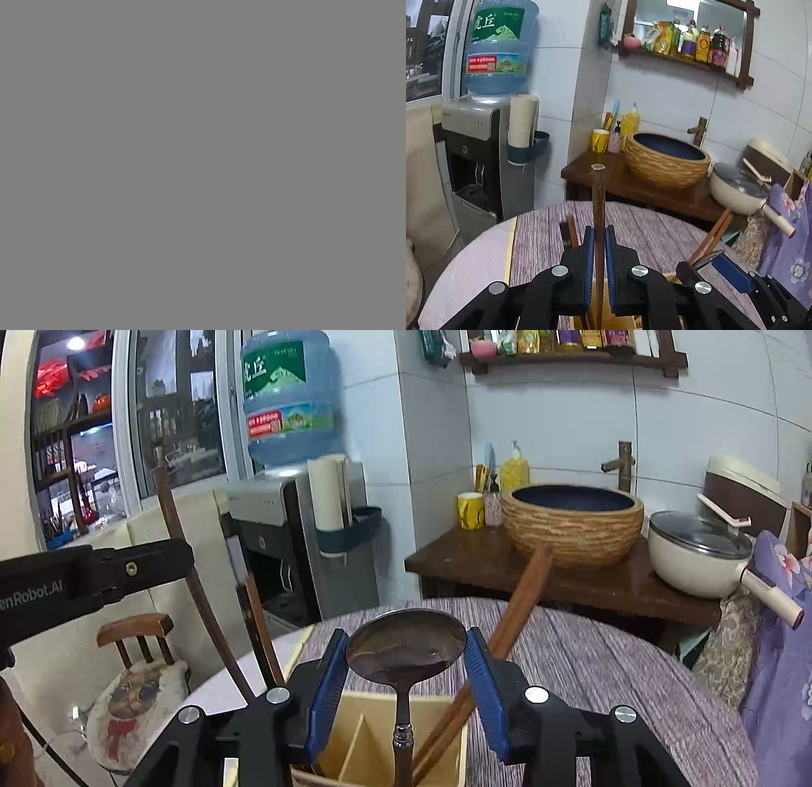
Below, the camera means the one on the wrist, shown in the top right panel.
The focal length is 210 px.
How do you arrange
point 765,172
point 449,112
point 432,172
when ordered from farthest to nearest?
point 765,172
point 432,172
point 449,112

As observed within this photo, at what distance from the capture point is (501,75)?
584 mm

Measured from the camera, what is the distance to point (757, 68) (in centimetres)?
81.3

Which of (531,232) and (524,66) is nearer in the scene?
(531,232)

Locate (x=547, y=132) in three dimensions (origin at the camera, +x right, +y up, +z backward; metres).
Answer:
(-0.259, 0.143, -0.829)

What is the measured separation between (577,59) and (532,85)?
221 mm

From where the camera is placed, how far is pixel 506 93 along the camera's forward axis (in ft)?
2.160

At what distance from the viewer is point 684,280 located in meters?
0.139

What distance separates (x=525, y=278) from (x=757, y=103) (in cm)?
127.4

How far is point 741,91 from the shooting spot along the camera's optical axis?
35.05 inches

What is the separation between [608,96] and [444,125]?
843mm

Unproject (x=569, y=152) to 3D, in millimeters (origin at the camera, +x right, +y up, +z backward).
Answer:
(-164, 55, -847)

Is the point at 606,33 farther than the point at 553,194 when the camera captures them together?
No

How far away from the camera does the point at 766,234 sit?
2.008ft

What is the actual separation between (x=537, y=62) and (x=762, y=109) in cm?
116.9

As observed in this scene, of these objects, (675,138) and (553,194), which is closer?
(553,194)

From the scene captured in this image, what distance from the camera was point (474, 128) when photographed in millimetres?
564

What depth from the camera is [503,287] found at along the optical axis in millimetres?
60

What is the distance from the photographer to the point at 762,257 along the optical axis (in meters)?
0.598

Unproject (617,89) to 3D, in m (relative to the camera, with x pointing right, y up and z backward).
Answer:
(0.047, 0.417, -1.079)

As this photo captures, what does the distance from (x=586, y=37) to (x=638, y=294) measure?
822 millimetres

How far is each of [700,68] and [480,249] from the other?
1.151m

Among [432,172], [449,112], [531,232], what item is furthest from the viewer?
[432,172]
